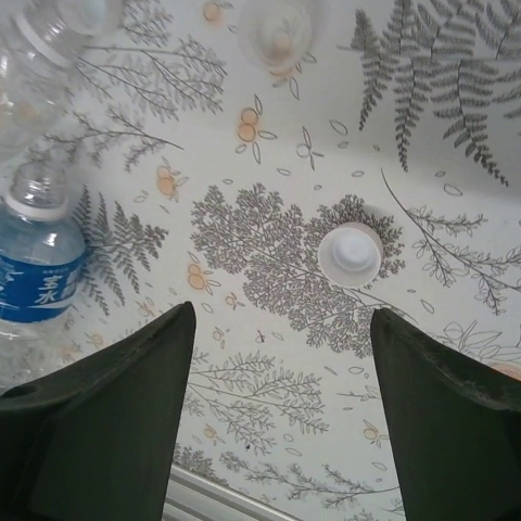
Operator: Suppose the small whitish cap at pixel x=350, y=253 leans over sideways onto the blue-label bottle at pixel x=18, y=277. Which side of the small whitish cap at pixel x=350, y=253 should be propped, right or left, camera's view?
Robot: Left.
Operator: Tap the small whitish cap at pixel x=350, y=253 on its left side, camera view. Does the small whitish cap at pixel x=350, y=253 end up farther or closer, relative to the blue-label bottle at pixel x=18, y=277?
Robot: Farther.
